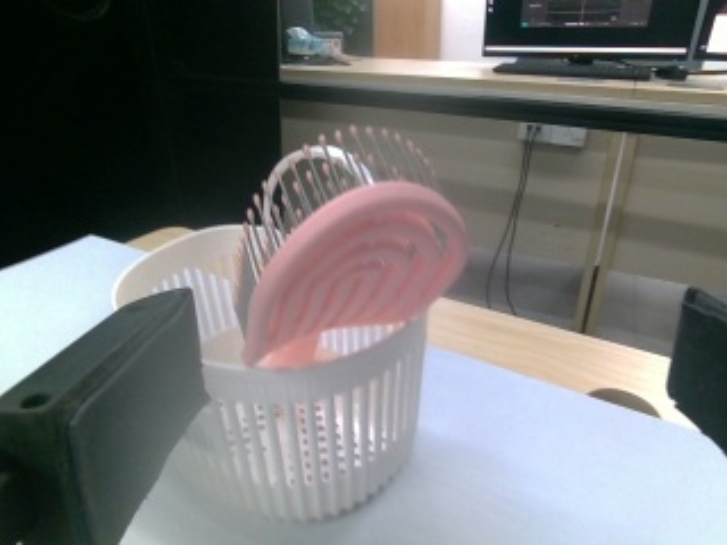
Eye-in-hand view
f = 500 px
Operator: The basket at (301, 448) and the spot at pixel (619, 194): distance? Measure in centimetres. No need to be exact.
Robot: 127 centimetres
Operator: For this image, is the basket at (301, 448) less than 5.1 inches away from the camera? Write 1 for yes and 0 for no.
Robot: 0
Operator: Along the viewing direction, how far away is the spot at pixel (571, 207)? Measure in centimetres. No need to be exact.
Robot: 132 centimetres
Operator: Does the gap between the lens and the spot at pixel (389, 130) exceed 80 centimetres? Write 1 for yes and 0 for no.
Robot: 1
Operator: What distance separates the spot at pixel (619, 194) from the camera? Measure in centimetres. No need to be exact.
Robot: 124 centimetres
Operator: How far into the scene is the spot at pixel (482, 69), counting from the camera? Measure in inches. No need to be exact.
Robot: 60 inches
